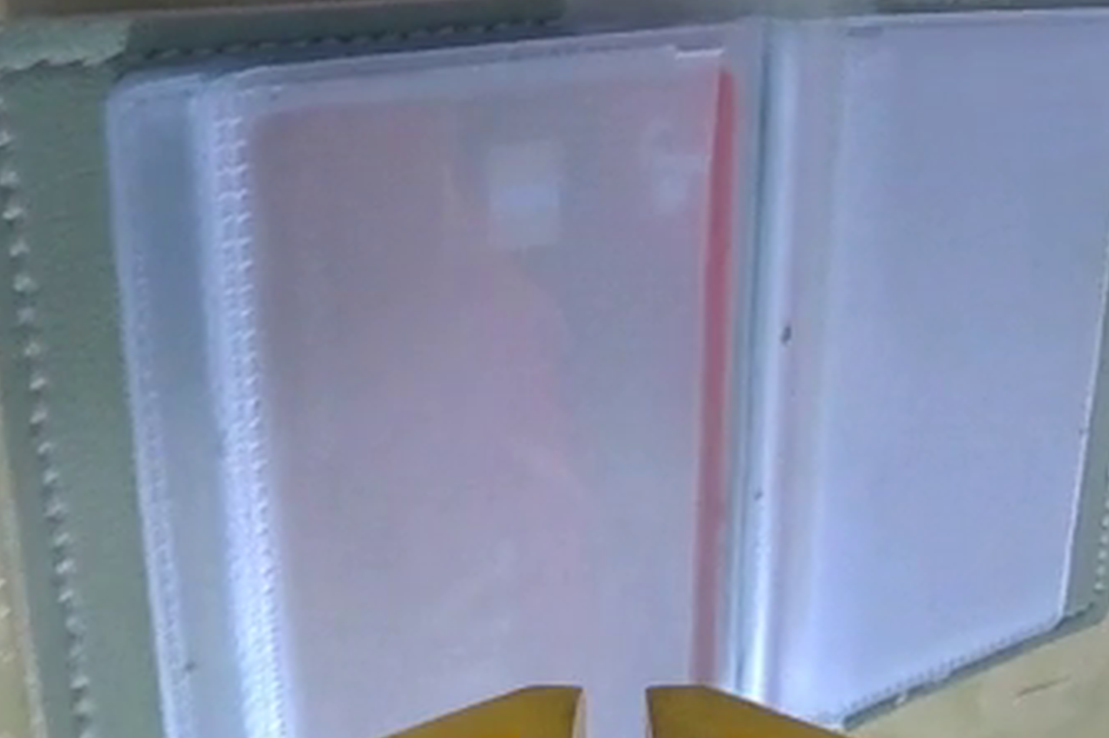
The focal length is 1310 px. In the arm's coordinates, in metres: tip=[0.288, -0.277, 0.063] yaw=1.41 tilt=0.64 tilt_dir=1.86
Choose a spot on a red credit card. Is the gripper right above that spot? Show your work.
Red credit card: pixel (484, 369)
Going straight down, the gripper lands at: (399, 490)
Offset right in the picture: about 0.009 m
Offset up in the picture: about 0.011 m
Picture right, in the arm's axes = (cos(yaw), sin(yaw)) = (cos(1.41), sin(1.41)) = (0.160, 0.987)
Picture up, in the arm's axes = (-sin(yaw), cos(yaw)) = (-0.987, 0.160)
Move = offset right * picture right + offset up * picture up = 0.009 * (0.160, 0.987) + 0.011 * (-0.987, 0.160) = (-0.009, 0.011) m
New position = tip + move = (0.288, -0.277) + (-0.009, 0.011) = (0.279, -0.266) m
Distance to move = sqrt((-0.009)^2 + 0.011^2) = 0.014 m
Lined up (within 0.02 m)? 0.014 < 0.02, so yes
